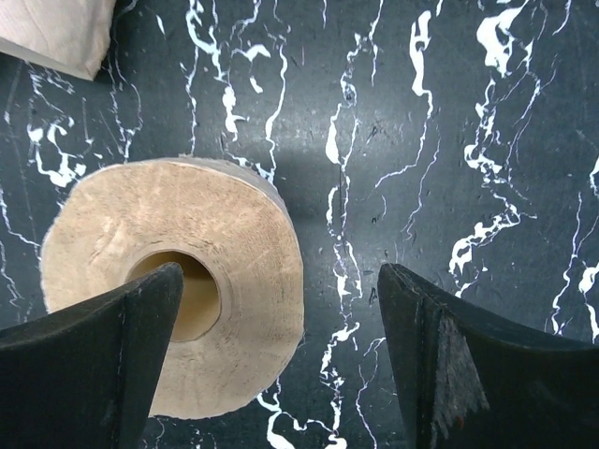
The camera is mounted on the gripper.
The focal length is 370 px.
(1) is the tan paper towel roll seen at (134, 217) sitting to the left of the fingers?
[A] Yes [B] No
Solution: A
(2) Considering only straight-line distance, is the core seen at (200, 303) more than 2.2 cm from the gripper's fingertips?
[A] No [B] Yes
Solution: B
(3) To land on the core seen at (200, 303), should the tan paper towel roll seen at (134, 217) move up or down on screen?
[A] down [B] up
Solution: A
